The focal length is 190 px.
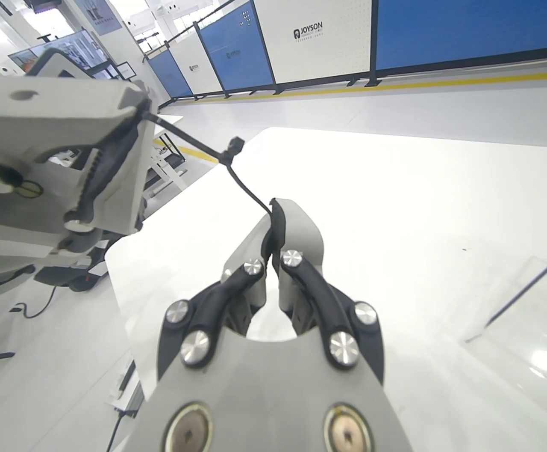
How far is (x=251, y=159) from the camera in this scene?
519 millimetres

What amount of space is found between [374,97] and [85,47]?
447.6cm

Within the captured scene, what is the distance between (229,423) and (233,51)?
3.816 m

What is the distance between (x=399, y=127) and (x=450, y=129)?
317 millimetres

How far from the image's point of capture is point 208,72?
3.425 m

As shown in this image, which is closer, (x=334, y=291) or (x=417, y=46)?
(x=334, y=291)

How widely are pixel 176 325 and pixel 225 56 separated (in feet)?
12.978

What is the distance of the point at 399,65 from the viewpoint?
74.02 inches

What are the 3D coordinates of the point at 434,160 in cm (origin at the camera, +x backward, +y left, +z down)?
(-32.3, -25.4, -8.9)

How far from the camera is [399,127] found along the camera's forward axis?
1505 millimetres

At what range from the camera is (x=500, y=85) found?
1412 millimetres

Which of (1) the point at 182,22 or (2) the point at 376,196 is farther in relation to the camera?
(1) the point at 182,22

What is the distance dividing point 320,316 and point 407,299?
20.2 cm

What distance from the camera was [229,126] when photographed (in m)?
2.608

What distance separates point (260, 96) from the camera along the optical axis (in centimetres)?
295.4

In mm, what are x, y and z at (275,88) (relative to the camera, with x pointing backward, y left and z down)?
(-2894, 152, -1886)

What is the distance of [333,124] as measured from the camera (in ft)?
5.987

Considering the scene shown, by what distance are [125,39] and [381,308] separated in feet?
17.779

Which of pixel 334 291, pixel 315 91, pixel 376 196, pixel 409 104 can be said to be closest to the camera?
pixel 334 291

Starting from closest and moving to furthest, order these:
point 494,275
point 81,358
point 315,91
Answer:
point 494,275, point 81,358, point 315,91

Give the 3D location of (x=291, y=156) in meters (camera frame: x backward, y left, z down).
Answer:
(-0.473, -0.014, -0.140)

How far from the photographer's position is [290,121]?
2.145 meters

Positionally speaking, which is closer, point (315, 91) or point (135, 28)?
point (315, 91)
